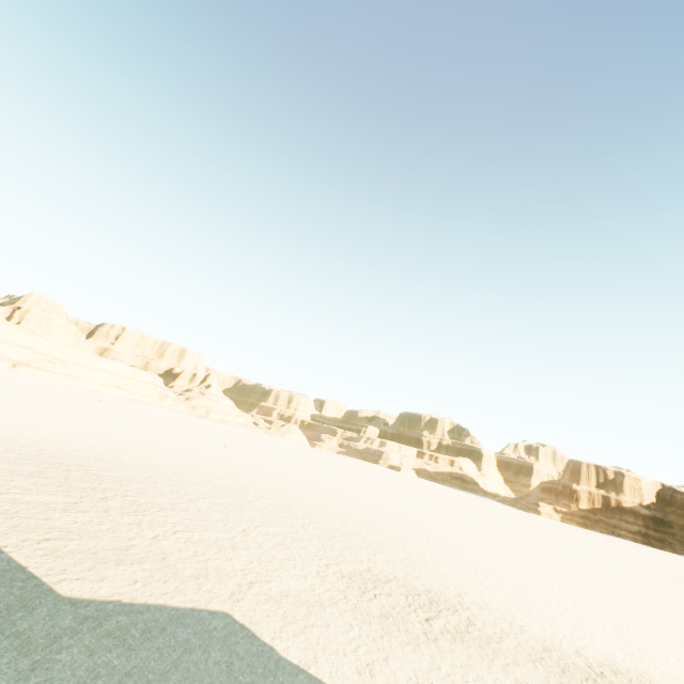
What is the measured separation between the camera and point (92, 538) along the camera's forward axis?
9.28m

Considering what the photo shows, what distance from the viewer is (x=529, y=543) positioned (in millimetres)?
31734

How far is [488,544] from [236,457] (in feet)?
76.4

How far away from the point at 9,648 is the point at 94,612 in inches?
55.3

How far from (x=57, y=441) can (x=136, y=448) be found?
537cm

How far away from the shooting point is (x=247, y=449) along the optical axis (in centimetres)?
4566

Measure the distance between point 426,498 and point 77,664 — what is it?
158ft

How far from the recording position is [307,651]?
704 centimetres

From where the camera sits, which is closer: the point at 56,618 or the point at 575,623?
the point at 56,618

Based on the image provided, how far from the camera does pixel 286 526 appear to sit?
15.5 metres

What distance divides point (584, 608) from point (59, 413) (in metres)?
39.8

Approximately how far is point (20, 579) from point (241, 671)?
4.77 meters

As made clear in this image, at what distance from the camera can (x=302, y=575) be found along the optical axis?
10680mm

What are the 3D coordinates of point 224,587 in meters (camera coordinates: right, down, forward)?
(-2.96, 6.21, 8.66)

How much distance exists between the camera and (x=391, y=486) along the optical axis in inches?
1980

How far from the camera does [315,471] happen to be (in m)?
41.7

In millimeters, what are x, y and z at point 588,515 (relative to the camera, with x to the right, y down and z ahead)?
(54654, 38530, 75875)

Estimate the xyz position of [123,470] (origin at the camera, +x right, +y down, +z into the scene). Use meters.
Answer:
(-10.94, 6.45, 17.12)

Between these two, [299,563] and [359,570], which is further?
[359,570]

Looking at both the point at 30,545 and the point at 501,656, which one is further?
the point at 501,656

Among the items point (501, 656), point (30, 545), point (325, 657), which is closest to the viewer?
point (325, 657)

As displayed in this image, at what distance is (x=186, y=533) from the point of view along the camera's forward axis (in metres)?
11.4

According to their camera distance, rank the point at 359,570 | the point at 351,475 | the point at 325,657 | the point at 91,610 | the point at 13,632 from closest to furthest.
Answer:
the point at 13,632
the point at 91,610
the point at 325,657
the point at 359,570
the point at 351,475
